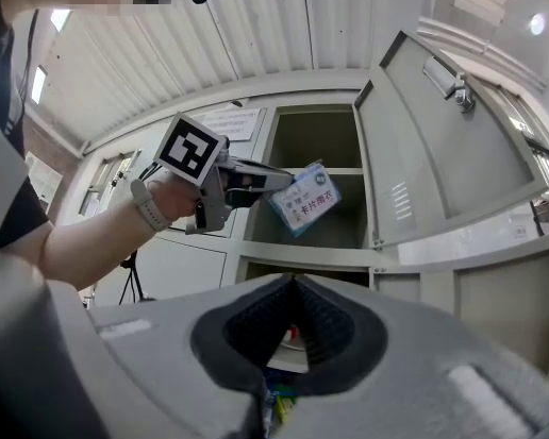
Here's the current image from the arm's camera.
Point (334, 77) lies at roughly 0.948 m from the camera.
In camera coordinates, the packet located at (303, 201) has a depth of 0.267 m.
Of point (170, 266) and point (275, 201), the more distant from the viewpoint is point (170, 266).
Of point (381, 153) and point (233, 99), the lower depth value goes to point (381, 153).
From where the picture was taken, point (421, 174) is about 0.163 m away.
